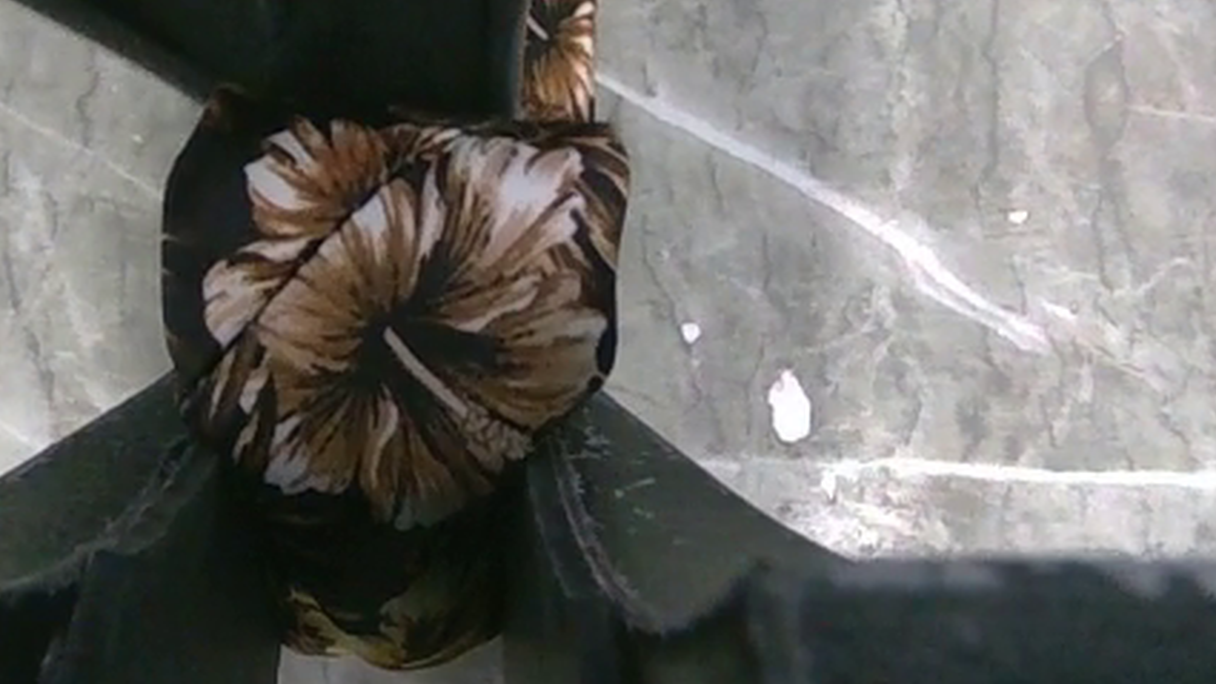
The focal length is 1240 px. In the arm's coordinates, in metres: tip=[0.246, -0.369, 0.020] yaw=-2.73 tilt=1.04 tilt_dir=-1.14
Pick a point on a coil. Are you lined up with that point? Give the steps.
Coil: at (401, 307)
Going straight down, the gripper lands at: (401, 315)
Offset right in the picture ≈ 0.003 m
Offset up in the picture ≈ -0.001 m
Picture right, in the arm's axes = (cos(yaw), sin(yaw)) = (cos(-2.73), sin(-2.73)) = (-0.916, -0.400)
Picture up, in the arm's axes = (-sin(yaw), cos(yaw)) = (0.400, -0.916)
Move = offset right * picture right + offset up * picture up = 0.003 * (-0.916, -0.400) + (-0.001) * (0.400, -0.916) = (-0.003, 0.000) m
New position = tip + move = (0.246, -0.369) + (-0.003, 0.000) = (0.243, -0.369) m
Distance to move = sqrt((-0.003)^2 + 0.000^2) = 0.003 m
Lined up (within 0.02 m)? 0.003 < 0.02, so yes
